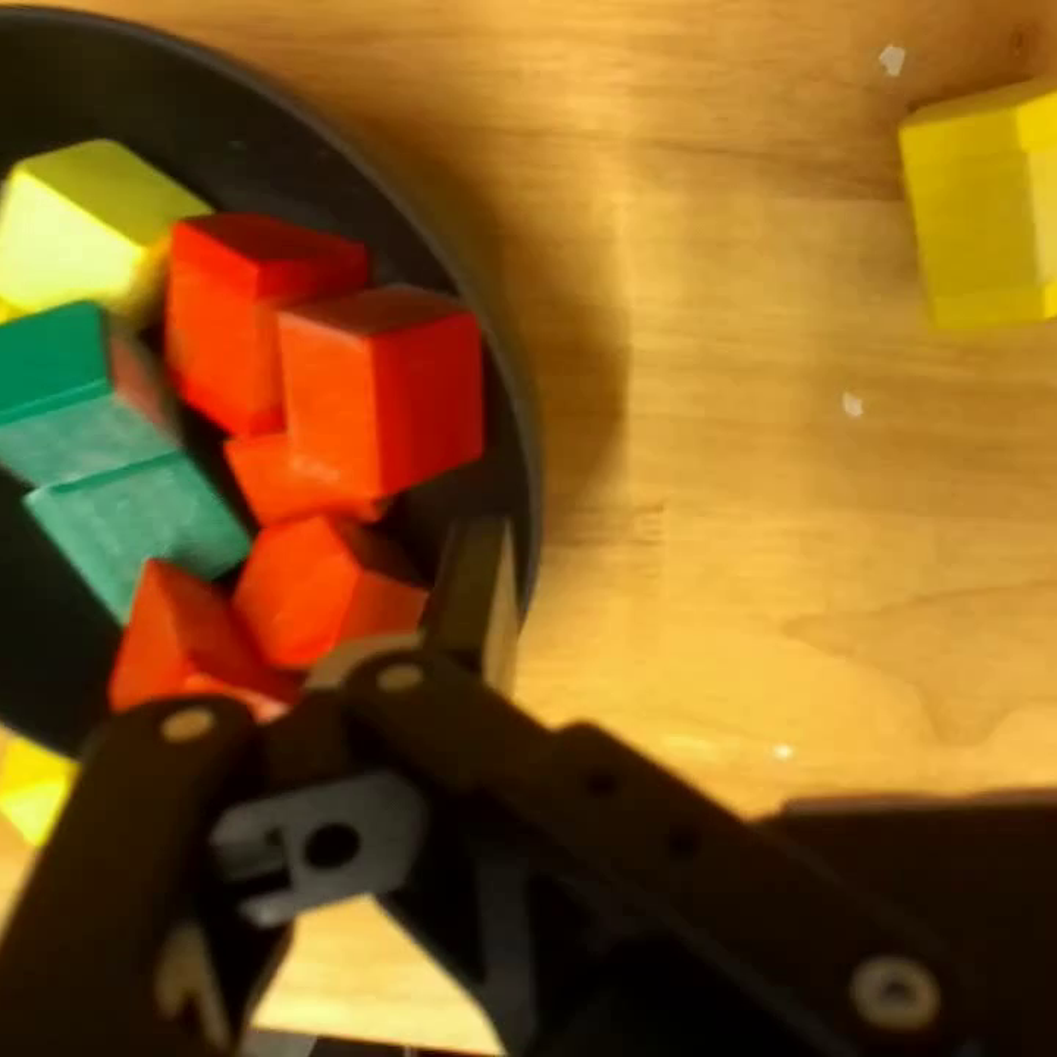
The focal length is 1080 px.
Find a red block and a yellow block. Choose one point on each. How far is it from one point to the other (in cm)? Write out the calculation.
Red block: at (385, 391), depth ≈ 22.3 cm
Yellow block: at (82, 222), depth ≈ 22.9 cm
Offset in the image plane ≈ 7.5 cm
Depth offset = 22.9 − 22.3 = 0.6 cm
Straight-line distance = √(offset in the image plane² + depth offset²) = √(7.5² + 0.6²) = 7.5 cm
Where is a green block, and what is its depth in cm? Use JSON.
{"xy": [119, 521], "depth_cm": 25.1}
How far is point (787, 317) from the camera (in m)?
0.251
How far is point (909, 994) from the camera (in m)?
0.066
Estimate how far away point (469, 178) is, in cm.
25.2
